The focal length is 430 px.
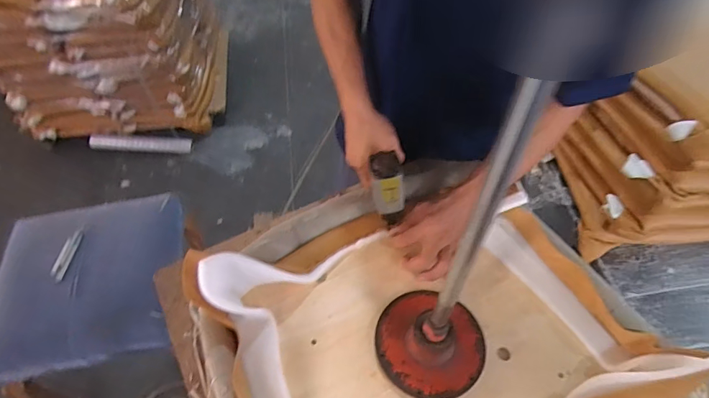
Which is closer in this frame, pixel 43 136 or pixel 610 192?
pixel 610 192

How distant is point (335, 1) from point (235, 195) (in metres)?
1.683

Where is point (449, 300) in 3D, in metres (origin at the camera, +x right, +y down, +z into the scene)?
(0.101, 0.109, 0.461)

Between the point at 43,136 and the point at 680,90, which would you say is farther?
the point at 43,136

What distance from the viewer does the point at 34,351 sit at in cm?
101.8

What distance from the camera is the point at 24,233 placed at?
1.090 metres

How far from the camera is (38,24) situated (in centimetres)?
165.2

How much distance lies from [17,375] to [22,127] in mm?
1510

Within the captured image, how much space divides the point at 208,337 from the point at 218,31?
2333 millimetres

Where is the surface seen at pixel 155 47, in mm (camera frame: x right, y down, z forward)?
(-879, -672, 1899)

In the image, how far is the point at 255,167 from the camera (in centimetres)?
226.0

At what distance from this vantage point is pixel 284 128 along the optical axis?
2398 millimetres

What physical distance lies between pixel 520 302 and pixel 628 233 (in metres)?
0.547

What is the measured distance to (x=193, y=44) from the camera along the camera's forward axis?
225.0 centimetres

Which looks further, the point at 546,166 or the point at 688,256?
the point at 546,166

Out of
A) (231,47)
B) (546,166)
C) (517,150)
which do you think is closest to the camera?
(517,150)

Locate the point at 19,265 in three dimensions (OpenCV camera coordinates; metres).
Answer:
(-0.830, 0.164, 1.062)

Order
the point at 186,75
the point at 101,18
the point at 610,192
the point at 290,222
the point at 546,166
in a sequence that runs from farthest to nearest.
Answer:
the point at 186,75, the point at 101,18, the point at 546,166, the point at 610,192, the point at 290,222

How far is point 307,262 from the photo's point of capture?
67.5 centimetres

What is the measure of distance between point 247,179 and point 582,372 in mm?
1892

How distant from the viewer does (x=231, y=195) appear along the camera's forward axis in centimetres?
217.5

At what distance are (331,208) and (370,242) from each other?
87 mm

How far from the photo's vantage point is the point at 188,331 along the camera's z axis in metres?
0.640
